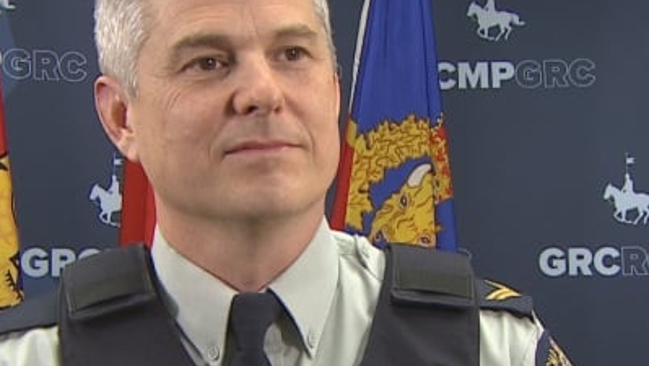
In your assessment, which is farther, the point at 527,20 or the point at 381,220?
the point at 527,20

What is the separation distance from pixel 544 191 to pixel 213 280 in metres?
2.25

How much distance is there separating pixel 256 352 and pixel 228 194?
0.18m

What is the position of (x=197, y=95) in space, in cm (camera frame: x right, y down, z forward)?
(-14, -10, 110)

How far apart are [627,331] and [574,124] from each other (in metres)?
0.70

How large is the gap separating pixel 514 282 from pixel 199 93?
7.37 ft

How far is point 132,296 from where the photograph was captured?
43.8 inches

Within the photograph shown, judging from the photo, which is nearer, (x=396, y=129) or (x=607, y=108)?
(x=396, y=129)

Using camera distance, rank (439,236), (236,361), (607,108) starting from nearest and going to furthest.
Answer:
(236,361) → (439,236) → (607,108)

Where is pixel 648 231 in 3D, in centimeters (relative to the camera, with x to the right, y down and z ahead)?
(105, 16, 313)

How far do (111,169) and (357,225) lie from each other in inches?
30.9

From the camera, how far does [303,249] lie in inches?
45.4

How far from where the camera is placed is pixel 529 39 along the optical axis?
129 inches

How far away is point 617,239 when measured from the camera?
3.15 meters

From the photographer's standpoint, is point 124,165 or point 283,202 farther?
point 124,165

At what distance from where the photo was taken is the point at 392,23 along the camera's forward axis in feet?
8.98

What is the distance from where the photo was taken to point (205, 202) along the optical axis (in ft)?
3.60

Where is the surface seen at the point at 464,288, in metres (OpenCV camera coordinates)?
(0.17, 0.13, 1.15)

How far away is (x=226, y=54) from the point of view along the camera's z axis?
1107 mm

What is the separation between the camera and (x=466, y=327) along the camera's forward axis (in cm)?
111

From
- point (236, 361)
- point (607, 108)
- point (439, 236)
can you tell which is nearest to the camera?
point (236, 361)

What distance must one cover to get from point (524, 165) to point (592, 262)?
390 millimetres

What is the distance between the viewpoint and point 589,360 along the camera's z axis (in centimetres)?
312
